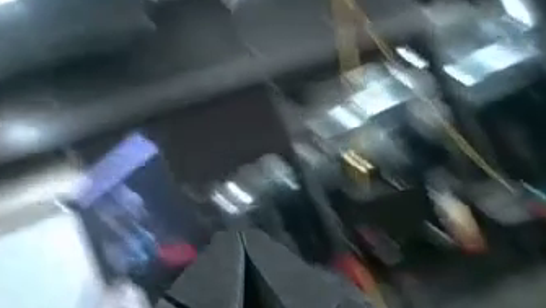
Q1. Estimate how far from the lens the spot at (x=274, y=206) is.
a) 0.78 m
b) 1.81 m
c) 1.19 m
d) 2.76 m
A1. d) 2.76 m

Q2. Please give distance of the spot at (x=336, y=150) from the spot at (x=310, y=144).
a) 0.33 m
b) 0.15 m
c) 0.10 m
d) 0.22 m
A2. b) 0.15 m

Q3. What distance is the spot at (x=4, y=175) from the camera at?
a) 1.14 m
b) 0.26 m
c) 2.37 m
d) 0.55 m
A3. c) 2.37 m

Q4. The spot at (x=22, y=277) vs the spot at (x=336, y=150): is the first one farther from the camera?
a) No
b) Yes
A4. a) No

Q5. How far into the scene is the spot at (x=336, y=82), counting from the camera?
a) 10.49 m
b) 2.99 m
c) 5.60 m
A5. b) 2.99 m

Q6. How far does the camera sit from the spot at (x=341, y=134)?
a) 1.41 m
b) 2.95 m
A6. b) 2.95 m

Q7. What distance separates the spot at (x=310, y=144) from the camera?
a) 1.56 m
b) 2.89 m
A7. b) 2.89 m

